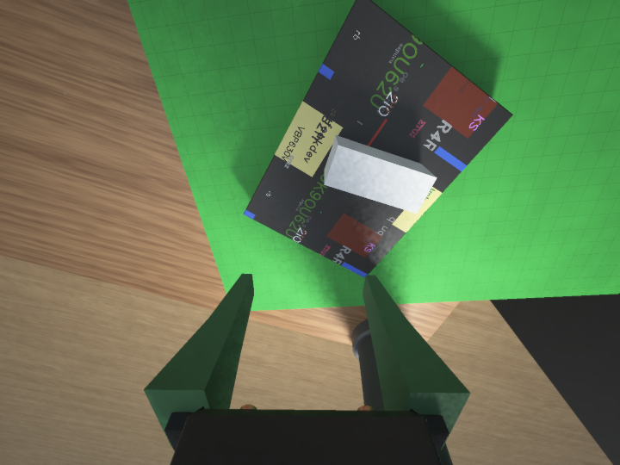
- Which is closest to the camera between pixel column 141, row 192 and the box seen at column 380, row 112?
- The box seen at column 380, row 112.
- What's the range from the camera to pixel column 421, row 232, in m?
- Around 0.313 meters.
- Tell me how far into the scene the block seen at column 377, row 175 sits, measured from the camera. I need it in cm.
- Around 20.6 centimeters.
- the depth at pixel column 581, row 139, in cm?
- Around 25.7 centimeters.
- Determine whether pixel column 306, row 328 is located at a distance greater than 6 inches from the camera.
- Yes.
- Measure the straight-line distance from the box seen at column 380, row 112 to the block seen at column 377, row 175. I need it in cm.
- Around 5.6 centimeters.
